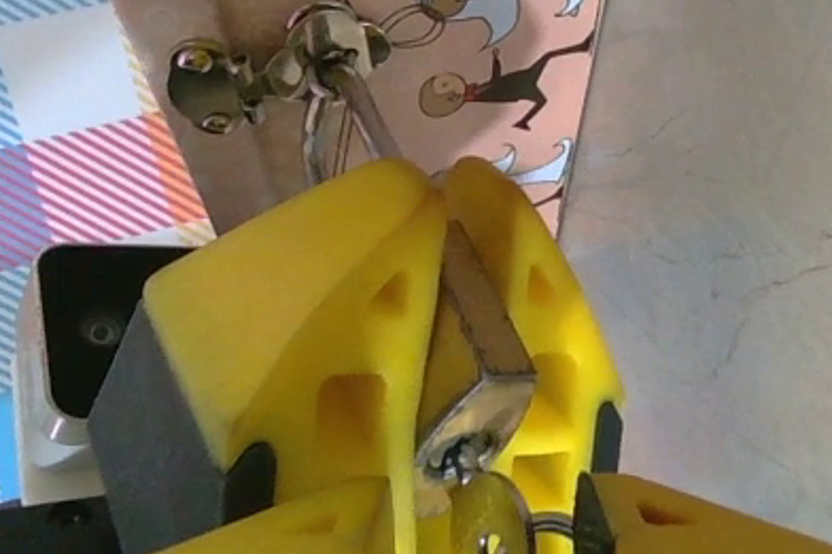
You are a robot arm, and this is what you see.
### What's the planar correction from the current tool axis to the padlock near [487, 332] (inches)?
Right 0.0 in; up 0.6 in

### Camera-to-padlock near [487, 332] range (inches)?
3.8 in

### how far the key near [499, 512] from gripper fingers
Measure in inches.
0.4 in

